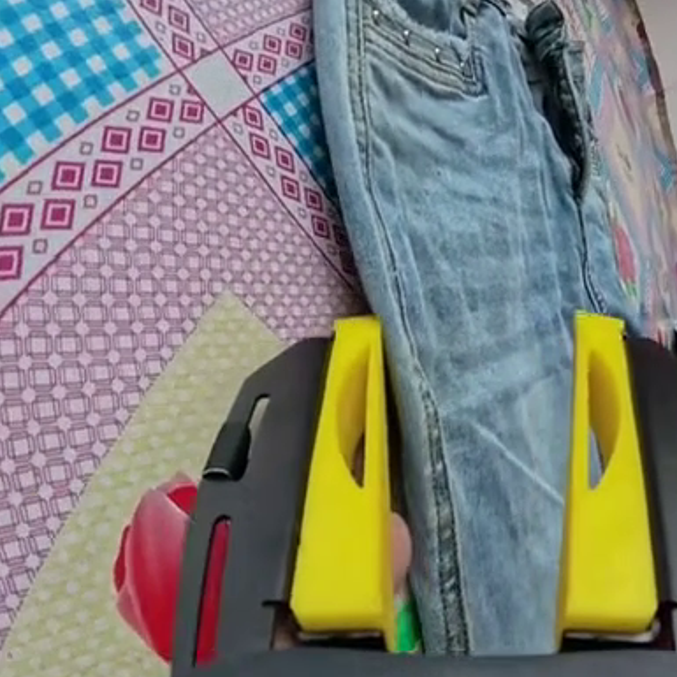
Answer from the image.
Input: what depth is the surface at 479,368 at
Give it in centimeters.
Output: 23.1
Input: What's the range from the camera to the surface at 248,514? Give it in centimeters.
Output: 8.1
Input: Is it the case that the surface at 252,299 lies farther from the camera than the surface at 516,512?
Output: nope
Input: Does the surface at 141,291 lie farther from the camera than the surface at 350,581?
Output: yep
Input: what depth is the surface at 421,197 at
Give it in centimeters.
Output: 21.5
